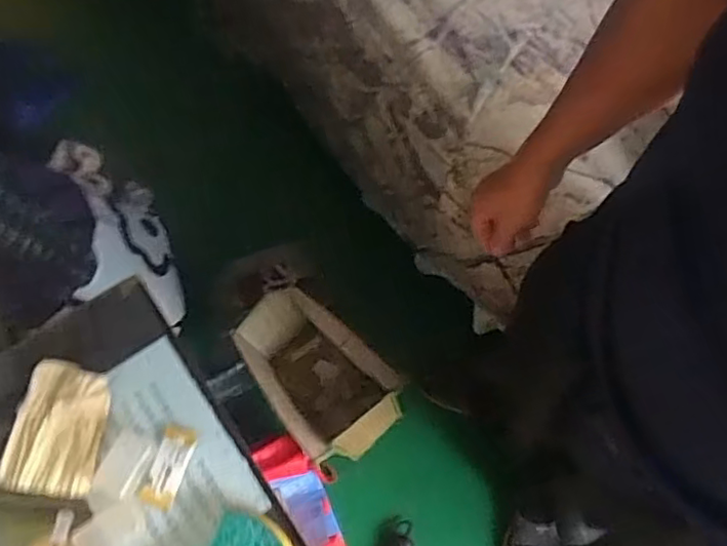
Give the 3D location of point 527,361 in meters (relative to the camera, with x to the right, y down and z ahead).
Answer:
(0.365, 0.197, 1.373)

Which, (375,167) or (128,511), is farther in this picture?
(375,167)

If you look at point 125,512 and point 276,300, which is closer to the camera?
point 125,512

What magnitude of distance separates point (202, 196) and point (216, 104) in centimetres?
33.6

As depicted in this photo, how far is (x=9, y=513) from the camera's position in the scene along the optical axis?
0.687 meters

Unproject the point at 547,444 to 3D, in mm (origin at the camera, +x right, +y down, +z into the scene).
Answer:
(396, 371, 1332)

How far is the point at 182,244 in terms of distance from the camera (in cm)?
208.3

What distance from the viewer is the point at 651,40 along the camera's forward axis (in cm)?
45.0

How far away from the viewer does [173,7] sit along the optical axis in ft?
5.032

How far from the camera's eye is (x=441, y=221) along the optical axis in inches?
42.30

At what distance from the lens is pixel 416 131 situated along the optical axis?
1.040 metres

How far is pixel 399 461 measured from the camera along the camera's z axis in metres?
1.362

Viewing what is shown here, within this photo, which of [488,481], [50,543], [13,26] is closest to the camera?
[50,543]

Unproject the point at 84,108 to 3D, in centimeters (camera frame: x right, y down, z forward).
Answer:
(-74.4, -43.9, 167.6)

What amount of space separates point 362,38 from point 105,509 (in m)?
0.823

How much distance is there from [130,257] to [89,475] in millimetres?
782

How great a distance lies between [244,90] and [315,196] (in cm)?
48.1

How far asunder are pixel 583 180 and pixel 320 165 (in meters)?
1.340

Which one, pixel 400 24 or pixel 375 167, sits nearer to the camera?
pixel 400 24

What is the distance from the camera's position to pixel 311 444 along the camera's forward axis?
3.823 ft

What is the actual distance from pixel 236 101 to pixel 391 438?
1067mm

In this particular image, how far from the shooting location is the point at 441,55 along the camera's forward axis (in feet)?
3.200

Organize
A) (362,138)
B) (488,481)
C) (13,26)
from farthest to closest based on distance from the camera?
1. (13,26)
2. (488,481)
3. (362,138)
